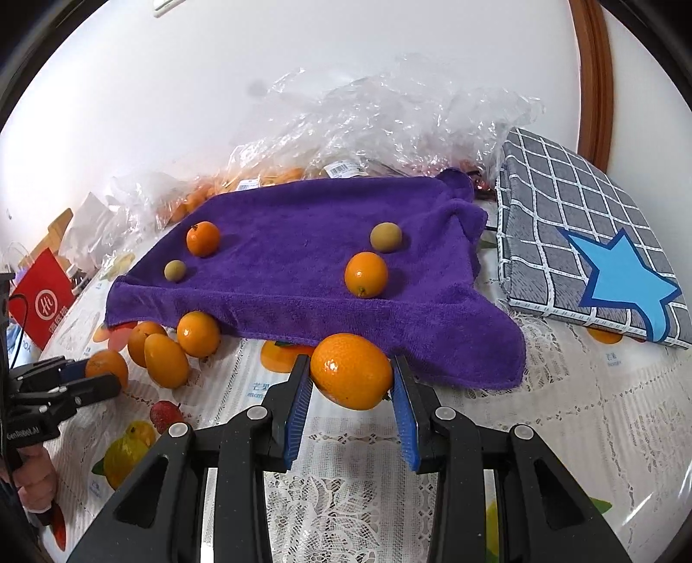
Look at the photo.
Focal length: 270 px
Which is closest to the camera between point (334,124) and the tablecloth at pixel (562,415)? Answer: The tablecloth at pixel (562,415) is nearer the lens.
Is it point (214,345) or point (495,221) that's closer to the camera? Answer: That would be point (214,345).
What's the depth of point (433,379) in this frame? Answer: Close to 13.8 cm.
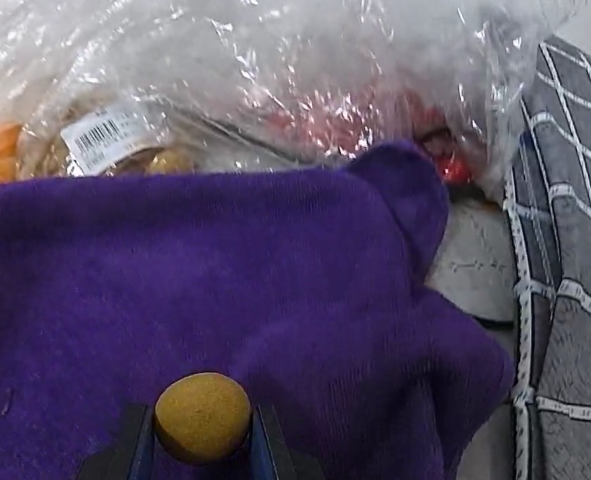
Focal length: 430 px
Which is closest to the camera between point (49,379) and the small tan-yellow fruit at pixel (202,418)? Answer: The small tan-yellow fruit at pixel (202,418) is nearer the lens.
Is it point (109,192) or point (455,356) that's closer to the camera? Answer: That would be point (455,356).
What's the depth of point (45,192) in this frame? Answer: Close to 17.7 cm.
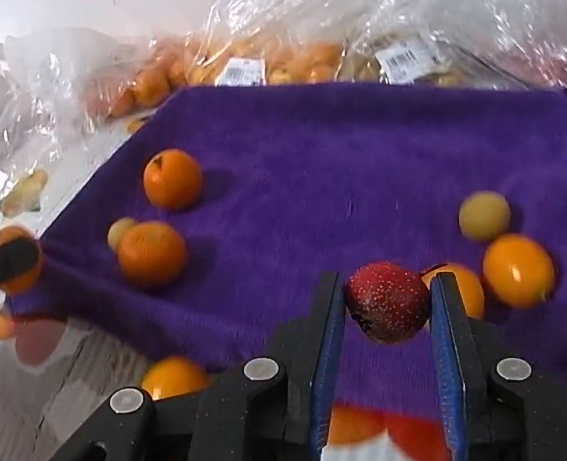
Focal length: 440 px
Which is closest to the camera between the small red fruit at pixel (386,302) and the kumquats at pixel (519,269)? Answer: The small red fruit is nearer the lens.
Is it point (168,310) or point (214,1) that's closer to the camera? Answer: That would be point (168,310).
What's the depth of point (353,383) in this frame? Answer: Close to 17.3 cm.
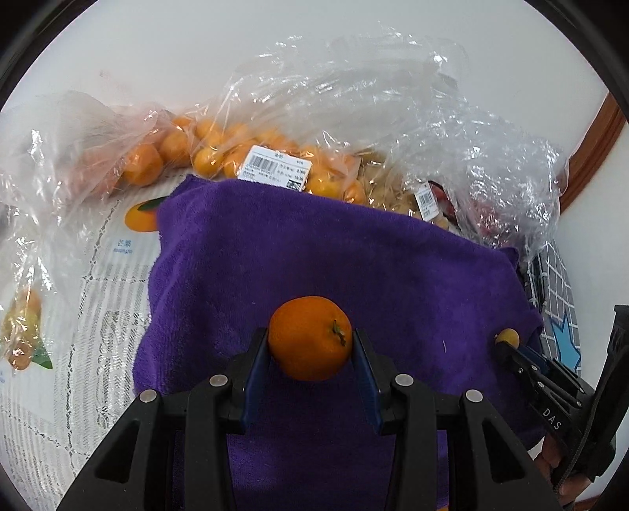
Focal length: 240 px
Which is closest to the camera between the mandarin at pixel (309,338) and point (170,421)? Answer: Point (170,421) is nearer the lens.
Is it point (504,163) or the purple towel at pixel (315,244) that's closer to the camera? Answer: That would be the purple towel at pixel (315,244).
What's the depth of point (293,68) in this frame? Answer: Close to 17.4 cm.
